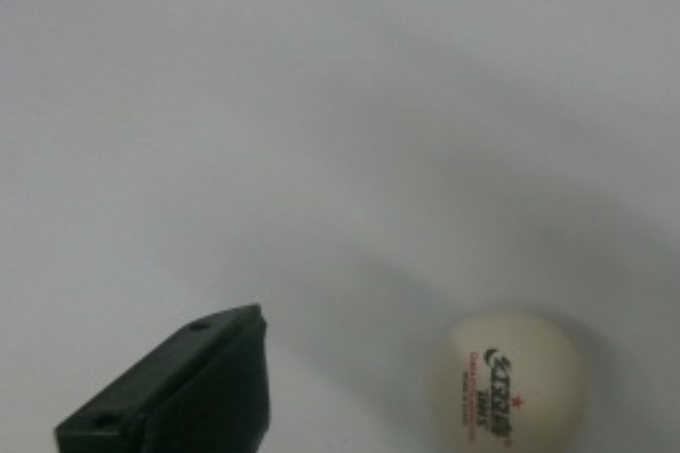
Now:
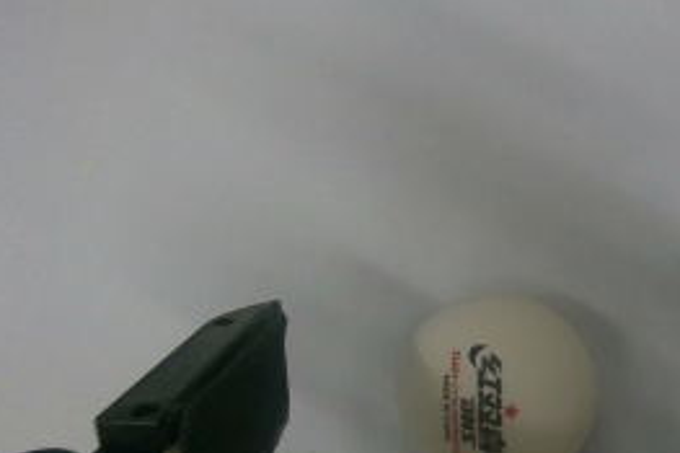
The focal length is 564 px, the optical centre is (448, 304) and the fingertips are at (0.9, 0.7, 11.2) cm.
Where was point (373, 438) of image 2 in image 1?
[396, 429]
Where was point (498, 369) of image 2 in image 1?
[508, 368]
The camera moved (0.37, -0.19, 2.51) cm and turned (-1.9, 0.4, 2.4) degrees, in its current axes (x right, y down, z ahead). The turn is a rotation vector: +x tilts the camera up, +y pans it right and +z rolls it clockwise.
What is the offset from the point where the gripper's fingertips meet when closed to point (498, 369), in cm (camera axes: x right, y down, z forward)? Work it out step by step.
Same point in image 1: (508, 368)
Lens distortion: small
Without the rotation = (508, 368) rotated by (1.9, -0.4, -2.4) degrees = (506, 347)
Shift in y = 347 - 369 = -22 px
Pixels from centre = 347 - 304 = 43 px
Depth = (focal length * move down - pixels from centre * move ahead) / shift = (564 * (-0.19) - 43 * 2.51) / (-22) = (-107.16 - 107.93) / (-22) = -215.09 / (-22) = 9.8 cm
Right of the camera = (x - centre x) * depth / focal length = (498 - 448) * 9.8 / 564 = 0.9 cm
Down from the camera = (y - centre y) * depth / focal length = (369 - 304) * 9.8 / 564 = 1.1 cm
From the fingertips = (right, down, depth) - fingertips = (0.9, 1.1, 9.8) - (0.9, 0.7, 11.2) = (0.0, 0.4, -1.4) cm
Between the fingers? yes
